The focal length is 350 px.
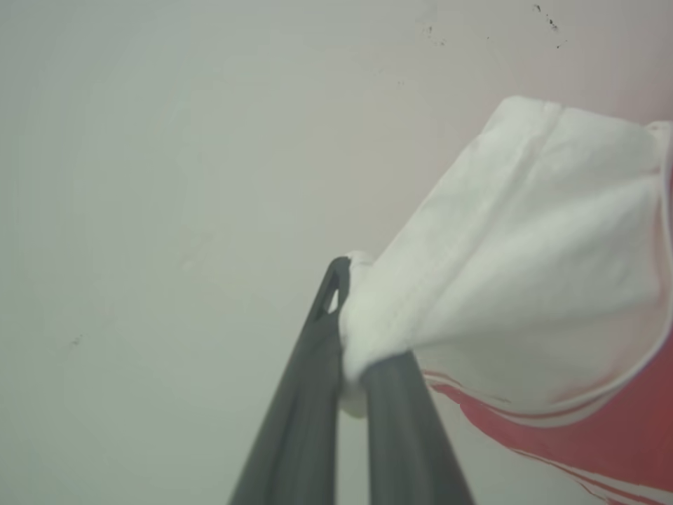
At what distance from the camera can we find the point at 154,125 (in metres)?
0.33

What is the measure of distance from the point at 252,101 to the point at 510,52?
8.88 inches

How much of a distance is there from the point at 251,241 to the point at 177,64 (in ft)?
0.56

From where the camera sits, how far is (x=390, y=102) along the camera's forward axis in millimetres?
292

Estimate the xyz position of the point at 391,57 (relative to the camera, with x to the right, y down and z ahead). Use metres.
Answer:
(0.047, -0.166, 0.284)

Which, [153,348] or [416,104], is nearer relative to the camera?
[416,104]

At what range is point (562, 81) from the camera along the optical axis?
26.4cm

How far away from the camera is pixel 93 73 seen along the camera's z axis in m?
0.30

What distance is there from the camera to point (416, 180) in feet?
0.98

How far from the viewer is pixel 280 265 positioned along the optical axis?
0.34 meters

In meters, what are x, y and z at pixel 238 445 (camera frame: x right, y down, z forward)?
(-0.103, 0.206, 0.380)

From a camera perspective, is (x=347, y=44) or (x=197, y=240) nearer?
(x=347, y=44)

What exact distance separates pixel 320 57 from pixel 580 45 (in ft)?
0.72

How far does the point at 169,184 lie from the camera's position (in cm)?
33.7

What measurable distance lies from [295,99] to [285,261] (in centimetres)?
14.8

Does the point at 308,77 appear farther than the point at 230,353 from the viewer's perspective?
No

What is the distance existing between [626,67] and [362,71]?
22.1 centimetres

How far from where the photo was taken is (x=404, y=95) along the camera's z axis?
28.8cm

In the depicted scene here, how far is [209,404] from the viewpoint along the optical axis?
37.8cm

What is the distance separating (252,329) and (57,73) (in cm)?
28.2

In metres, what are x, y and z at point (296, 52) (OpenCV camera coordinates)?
(-0.034, -0.174, 0.296)
